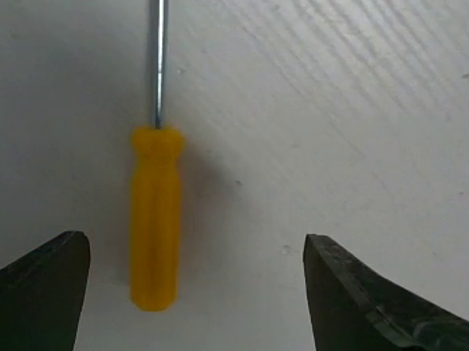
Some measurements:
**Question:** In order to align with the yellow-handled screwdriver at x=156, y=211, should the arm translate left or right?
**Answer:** left

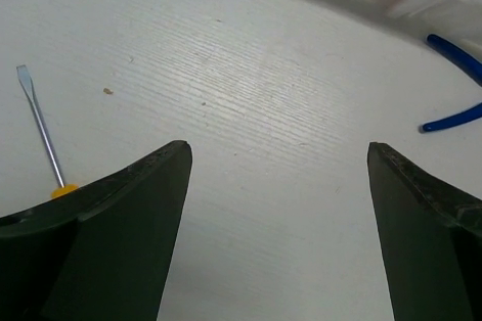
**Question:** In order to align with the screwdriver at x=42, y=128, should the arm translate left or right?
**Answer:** left

